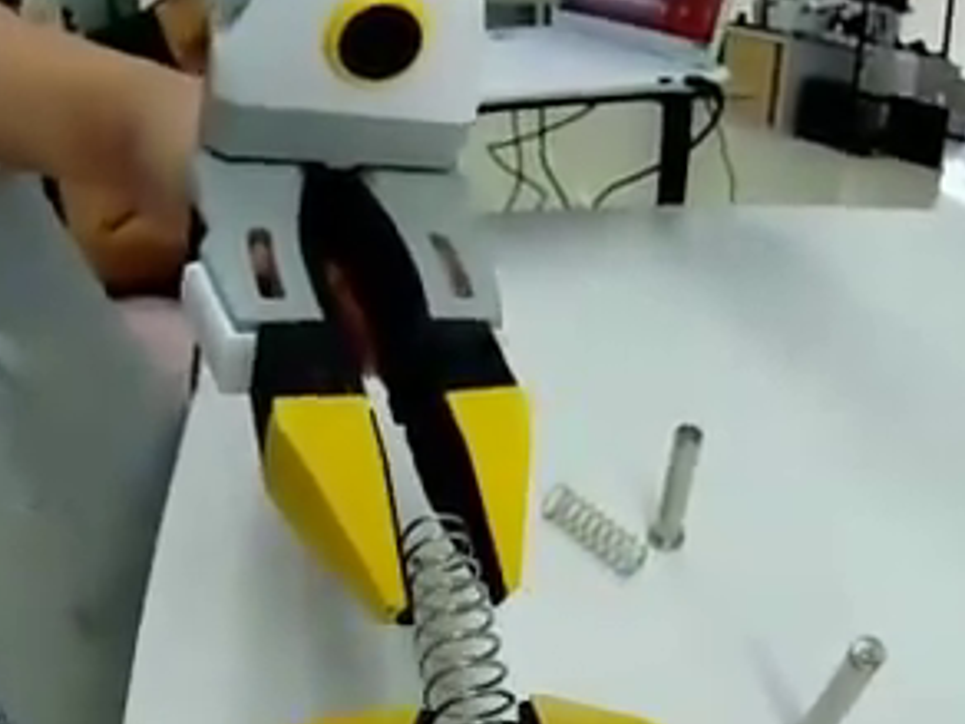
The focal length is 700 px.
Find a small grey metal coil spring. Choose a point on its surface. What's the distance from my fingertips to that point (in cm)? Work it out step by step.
Where the fingertips would meet: at (470, 717), depth ≈ 12.5 cm
Small grey metal coil spring: at (470, 709), depth ≈ 11.9 cm
Forward = object depth - fingertip depth = 11.9 - 12.5 = -0.6 cm
Right of the fingertips ≈ 0.0 cm
Down from the fingertips ≈ -0.5 cm
Distance = sqrt(forward^2 + right^2 + down^2) = sqrt((-0.6)^2 + 0.0^2 + (-0.5)^2) = 0.8 cm
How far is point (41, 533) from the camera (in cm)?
25.2
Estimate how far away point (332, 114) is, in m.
0.176
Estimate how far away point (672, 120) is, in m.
0.712
